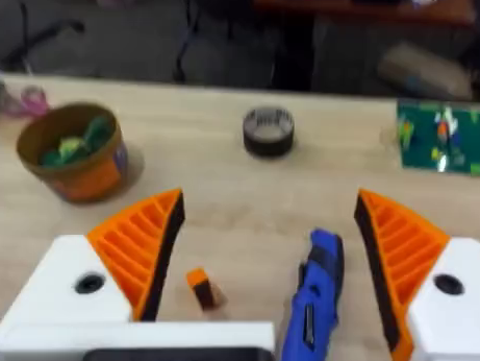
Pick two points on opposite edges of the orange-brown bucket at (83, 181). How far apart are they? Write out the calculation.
Real span ≈ 15.1 cm
Edges: (58, 107), (87, 200)
Apparent span = √((87 − 58)² + (200 − 107)²) = 97 px
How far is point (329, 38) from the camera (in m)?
2.565
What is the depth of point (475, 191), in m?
0.593
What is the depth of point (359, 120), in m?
0.698
